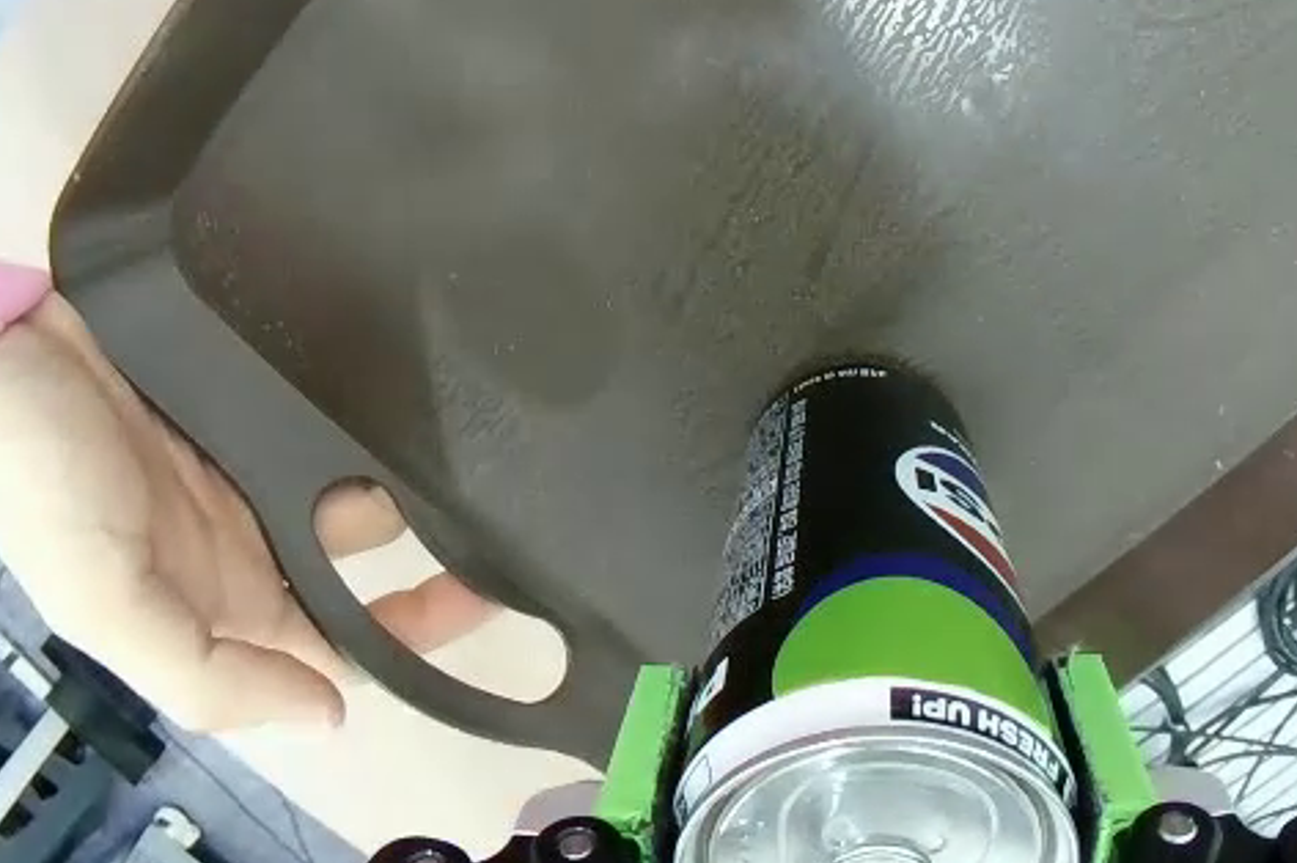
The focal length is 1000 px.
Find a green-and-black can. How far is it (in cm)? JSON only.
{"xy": [872, 803], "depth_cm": 10.5}
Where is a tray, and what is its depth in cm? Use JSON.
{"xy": [1141, 89], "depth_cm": 20.5}
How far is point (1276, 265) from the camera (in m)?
0.219
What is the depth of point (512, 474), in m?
0.259
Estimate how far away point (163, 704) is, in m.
0.184
